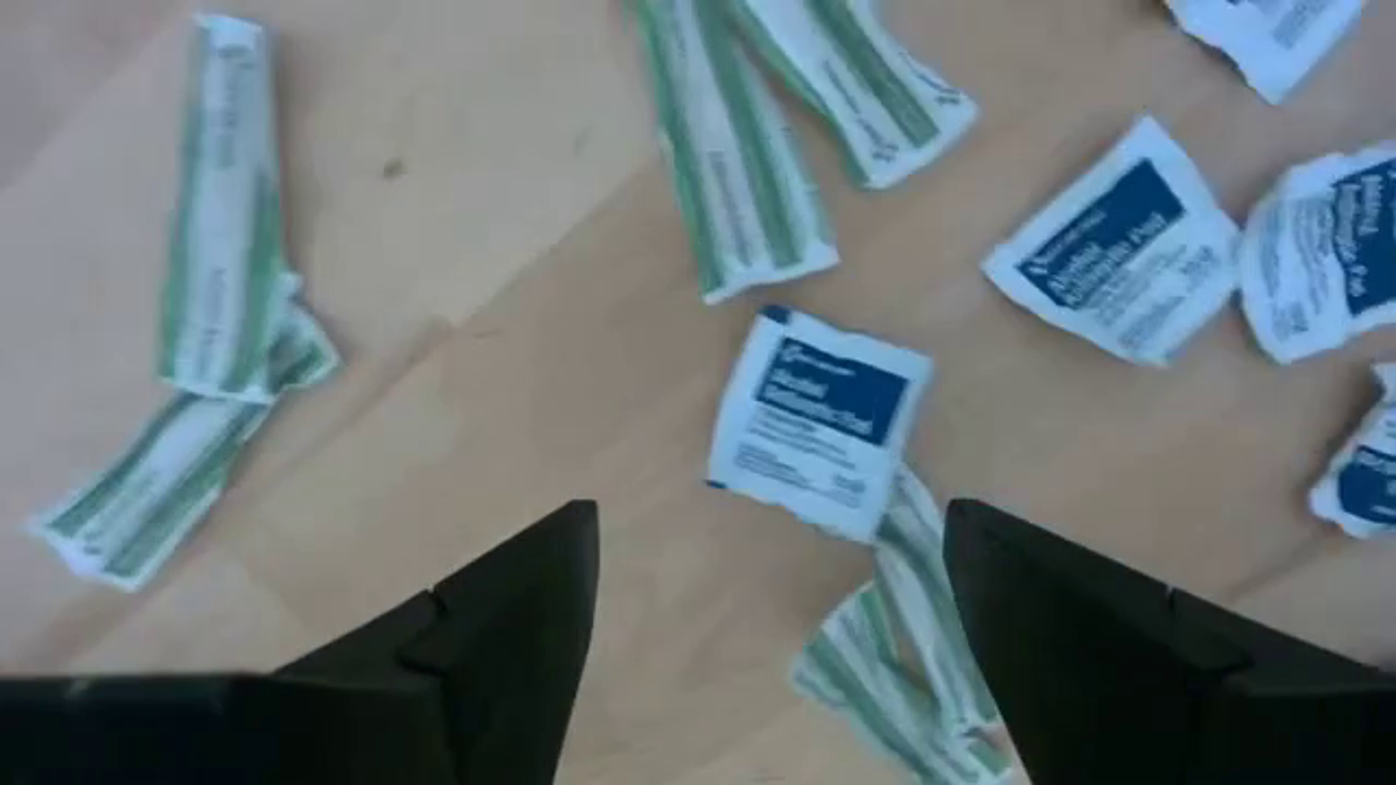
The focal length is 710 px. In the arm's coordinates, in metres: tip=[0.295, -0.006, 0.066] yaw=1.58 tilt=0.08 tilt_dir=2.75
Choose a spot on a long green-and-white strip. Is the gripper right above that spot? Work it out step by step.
Long green-and-white strip: at (744, 184)
Spot straight below the gripper: (735, 400)
Offset right in the image: about 0.001 m
Offset up in the image: about 0.052 m
Image right, in the arm's axes = (cos(yaw), sin(yaw)) = (cos(1.58), sin(1.58)) = (-0.009, 1.000)
Image up, in the arm's axes = (-sin(yaw), cos(yaw)) = (-1.000, -0.009)
Move = offset right * image right + offset up * image up = 0.001 * (-0.009, 1.000) + 0.052 * (-1.000, -0.009) = (-0.052, 0.001) m
New position = tip + move = (0.295, -0.006) + (-0.052, 0.001) = (0.243, -0.005) m
Length of the move = sqrt((-0.052)^2 + 0.001^2) = 0.052 m
Lined up (within 0.02 m)? 0.052 >= 0.02, so no
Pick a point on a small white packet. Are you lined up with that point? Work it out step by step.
Small white packet: at (1117, 264)
Spot straight below the gripper: (735, 400)
Offset right in the image: about 0.092 m
Offset up in the image: about 0.033 m
Image right, in the arm's axes = (cos(yaw), sin(yaw)) = (cos(1.58), sin(1.58)) = (-0.009, 1.000)
Image up, in the arm's axes = (-sin(yaw), cos(yaw)) = (-1.000, -0.009)
Move = offset right * image right + offset up * image up = 0.092 * (-0.009, 1.000) + 0.033 * (-1.000, -0.009) = (-0.034, 0.092) m
New position = tip + move = (0.295, -0.006) + (-0.034, 0.092) = (0.261, 0.086) m
Length of the move = sqrt((-0.034)^2 + 0.092^2) = 0.098 m
Lined up (within 0.02 m)? 0.098 >= 0.02, so no
